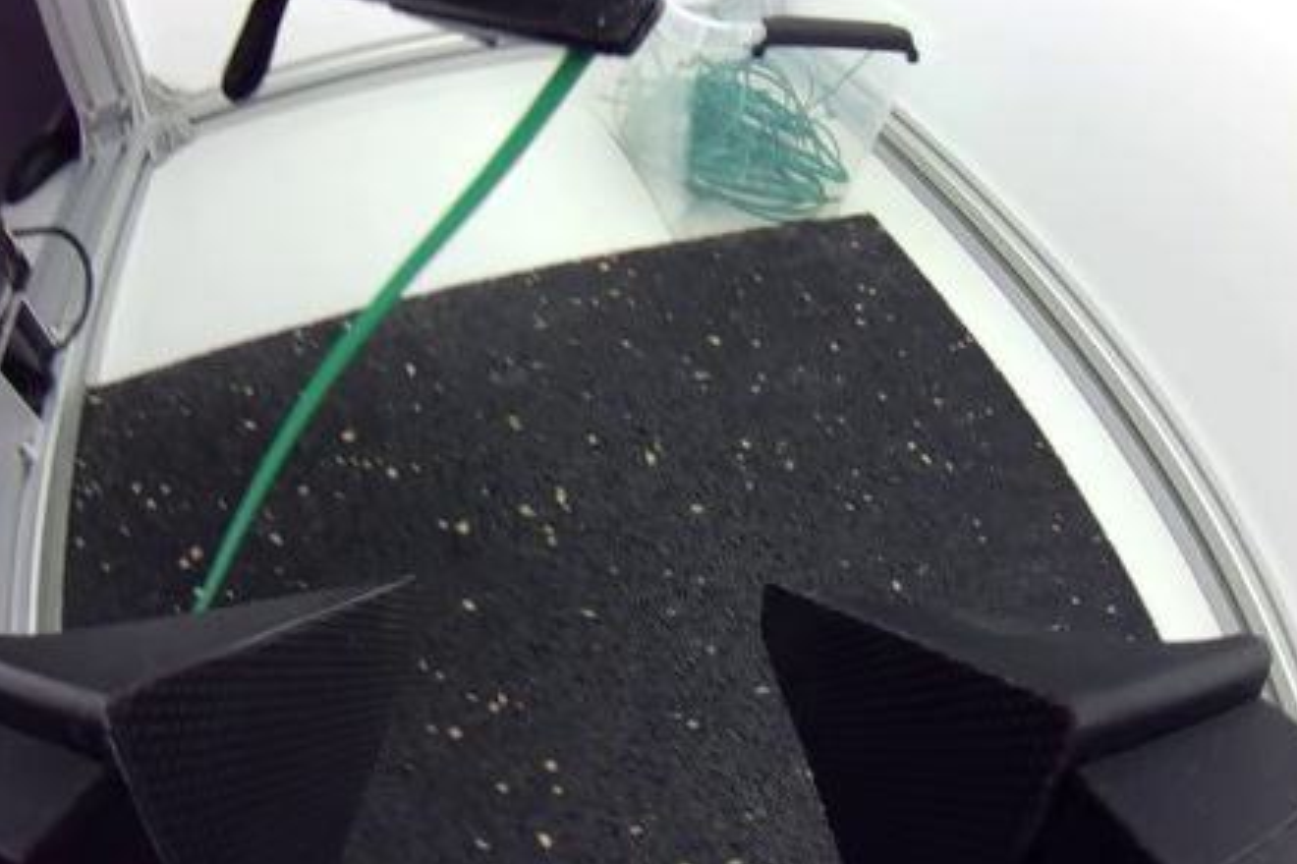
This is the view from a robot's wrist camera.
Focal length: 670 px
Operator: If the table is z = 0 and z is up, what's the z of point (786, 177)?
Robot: Its height is 1.6 inches.
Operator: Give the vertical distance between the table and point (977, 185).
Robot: Its height is 1.4 inches.
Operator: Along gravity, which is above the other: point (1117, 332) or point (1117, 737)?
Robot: Point (1117, 737) is higher.
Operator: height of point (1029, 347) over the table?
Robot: Its height is 0.0 inches.
